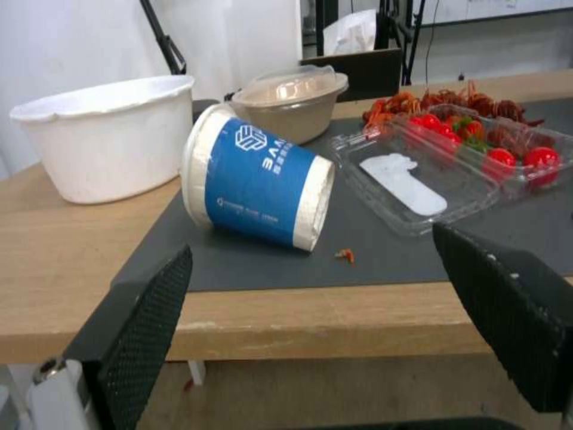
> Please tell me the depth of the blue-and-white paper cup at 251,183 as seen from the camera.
0.237 m
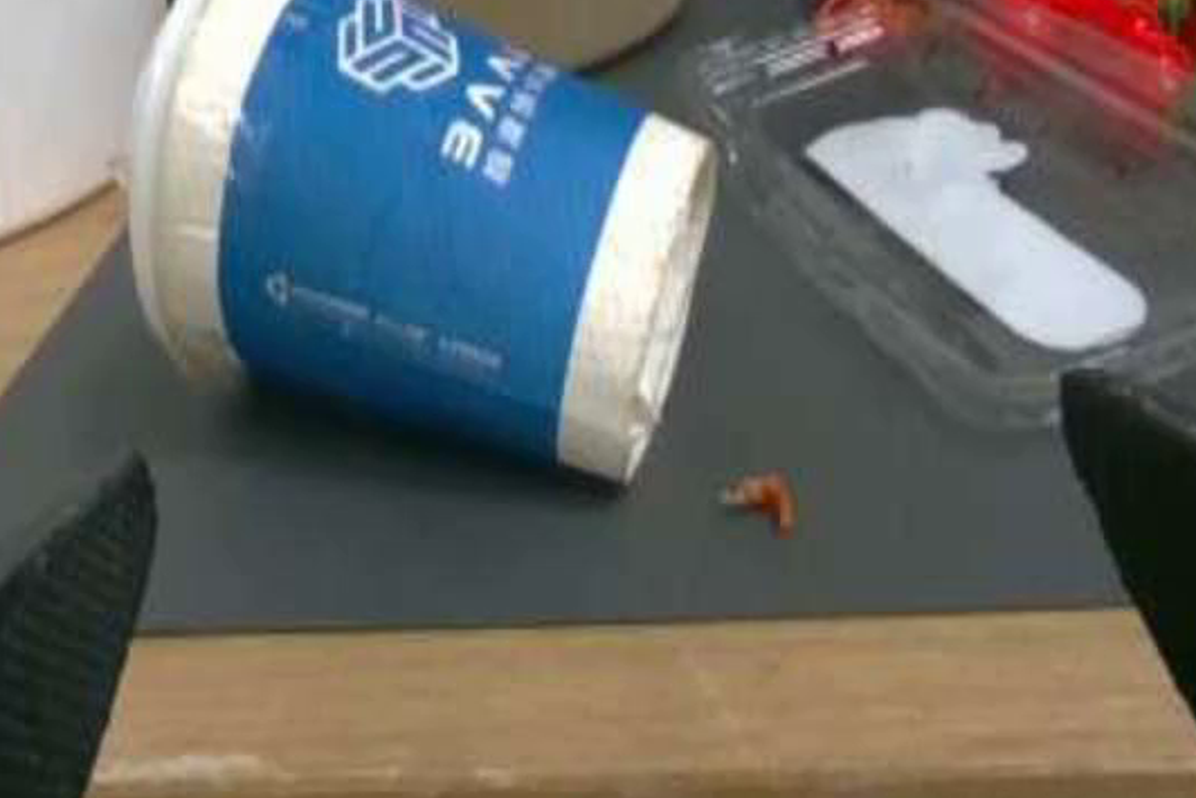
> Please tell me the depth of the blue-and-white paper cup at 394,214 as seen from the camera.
0.232 m
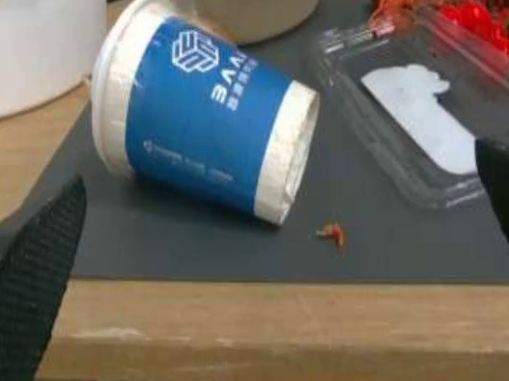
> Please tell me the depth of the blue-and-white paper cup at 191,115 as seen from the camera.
0.260 m
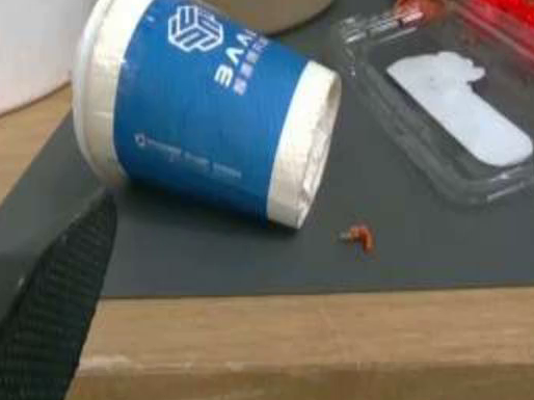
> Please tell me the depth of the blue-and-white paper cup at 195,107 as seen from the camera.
0.236 m
